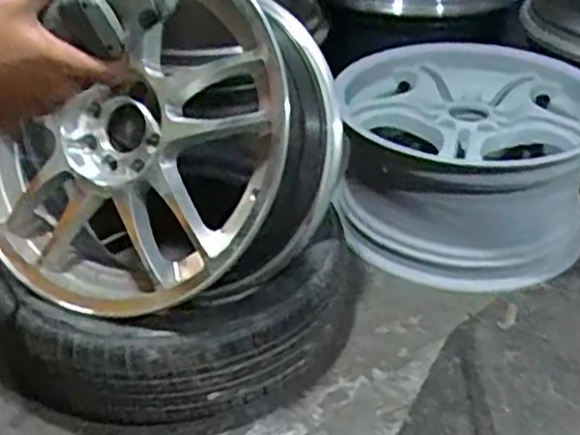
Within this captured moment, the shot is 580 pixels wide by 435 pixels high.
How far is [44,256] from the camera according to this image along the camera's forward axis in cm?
97.6

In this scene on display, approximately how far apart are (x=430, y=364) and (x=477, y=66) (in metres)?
0.588

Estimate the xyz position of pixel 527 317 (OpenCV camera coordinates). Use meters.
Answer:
(0.361, 0.152, 1.102)

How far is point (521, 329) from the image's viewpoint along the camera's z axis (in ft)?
3.539

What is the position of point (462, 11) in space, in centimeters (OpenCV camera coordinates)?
(43.3, -51.7, 182.5)

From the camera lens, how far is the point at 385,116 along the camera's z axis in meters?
1.218

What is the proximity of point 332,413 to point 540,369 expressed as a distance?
30.6cm

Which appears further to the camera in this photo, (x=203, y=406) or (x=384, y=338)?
(x=384, y=338)

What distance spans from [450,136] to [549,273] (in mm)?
285

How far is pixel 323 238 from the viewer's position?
1.044 metres

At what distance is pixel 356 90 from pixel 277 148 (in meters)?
0.538

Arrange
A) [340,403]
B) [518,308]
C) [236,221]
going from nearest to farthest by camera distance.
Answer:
1. [236,221]
2. [340,403]
3. [518,308]

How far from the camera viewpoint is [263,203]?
84.6cm

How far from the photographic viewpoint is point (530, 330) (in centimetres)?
107.7

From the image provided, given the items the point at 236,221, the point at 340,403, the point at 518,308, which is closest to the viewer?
the point at 236,221

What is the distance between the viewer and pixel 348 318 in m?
1.064

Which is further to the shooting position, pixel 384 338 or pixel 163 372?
pixel 384 338

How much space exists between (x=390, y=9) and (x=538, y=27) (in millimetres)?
342

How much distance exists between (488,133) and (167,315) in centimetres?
59.7

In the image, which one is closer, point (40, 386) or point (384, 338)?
point (40, 386)

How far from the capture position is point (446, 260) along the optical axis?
119.2 cm

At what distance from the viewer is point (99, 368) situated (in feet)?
2.928

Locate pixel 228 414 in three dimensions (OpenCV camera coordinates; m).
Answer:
(-0.081, 0.259, 0.959)
